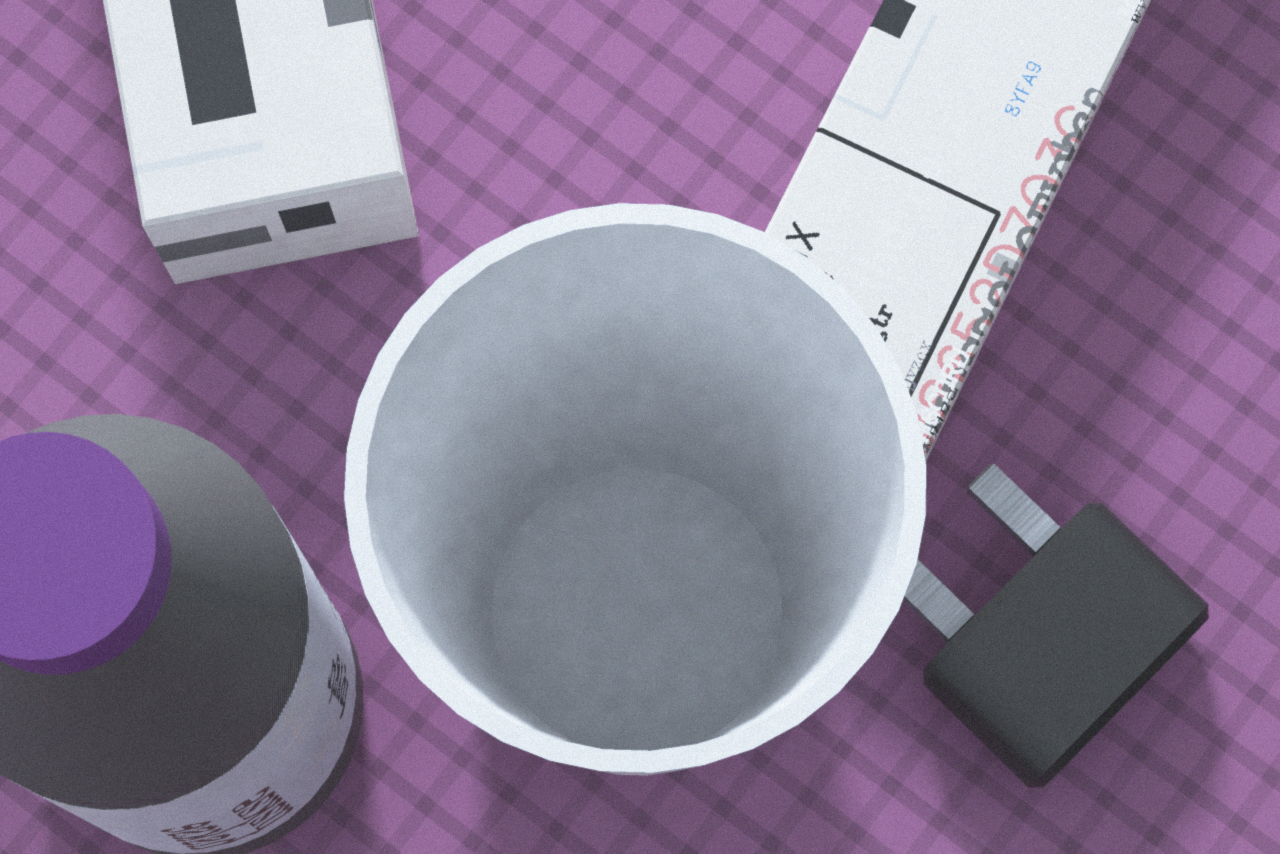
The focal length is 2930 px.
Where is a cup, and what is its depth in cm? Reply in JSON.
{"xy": [635, 488], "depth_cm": 52.7}
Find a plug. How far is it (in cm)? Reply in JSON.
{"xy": [1054, 632], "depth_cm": 50.5}
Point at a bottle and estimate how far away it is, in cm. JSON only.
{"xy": [164, 641], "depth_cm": 39.8}
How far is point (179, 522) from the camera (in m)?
0.402
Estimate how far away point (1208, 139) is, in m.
0.546
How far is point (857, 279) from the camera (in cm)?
50.4
